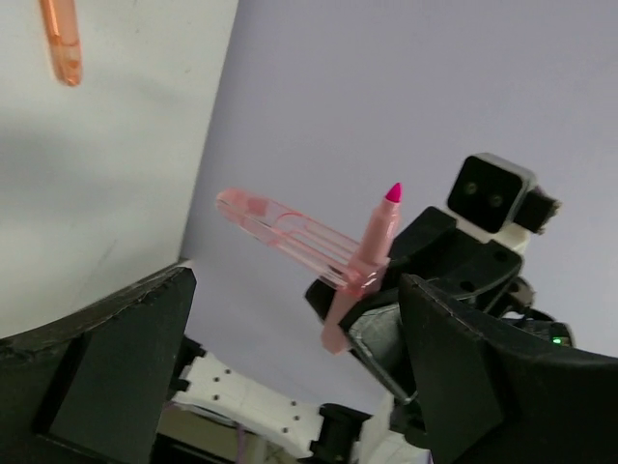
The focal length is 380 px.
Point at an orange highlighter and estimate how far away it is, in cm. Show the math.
Position in the image: (70, 63)
Endpoints: (49, 44), (78, 39)
Size in the image = √((78 - 49)² + (44 - 39)²) = 29 px
Real size ≈ 2.4 cm
Depth = focal length · real size / size in the image = 380 · 2.4 / 29 = 31.4 cm
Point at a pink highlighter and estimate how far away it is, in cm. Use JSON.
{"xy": [351, 266], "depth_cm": 14.8}
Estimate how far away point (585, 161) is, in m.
0.65
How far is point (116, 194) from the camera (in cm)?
48.6
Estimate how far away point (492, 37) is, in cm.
64.4
